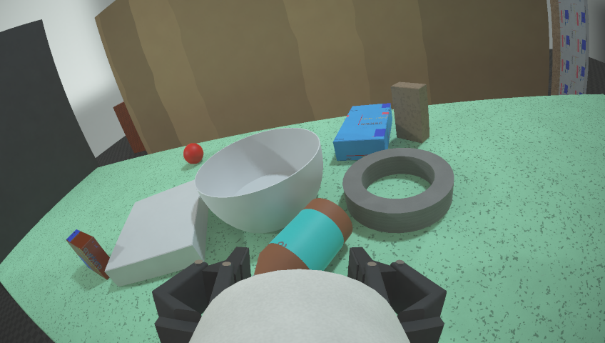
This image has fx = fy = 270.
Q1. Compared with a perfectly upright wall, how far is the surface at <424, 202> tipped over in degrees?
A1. 90

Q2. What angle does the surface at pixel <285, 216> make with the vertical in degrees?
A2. 22

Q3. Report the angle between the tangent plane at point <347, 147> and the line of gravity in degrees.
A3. 0

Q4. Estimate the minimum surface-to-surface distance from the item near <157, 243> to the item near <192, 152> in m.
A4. 0.12

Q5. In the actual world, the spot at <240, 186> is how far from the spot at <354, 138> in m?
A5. 0.16

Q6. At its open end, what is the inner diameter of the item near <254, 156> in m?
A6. 0.14

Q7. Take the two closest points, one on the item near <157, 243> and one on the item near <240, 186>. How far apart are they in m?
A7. 0.02

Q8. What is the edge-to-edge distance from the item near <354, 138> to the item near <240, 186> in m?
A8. 0.04

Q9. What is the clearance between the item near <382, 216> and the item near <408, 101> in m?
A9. 0.06

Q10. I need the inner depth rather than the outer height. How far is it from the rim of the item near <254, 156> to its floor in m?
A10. 0.06

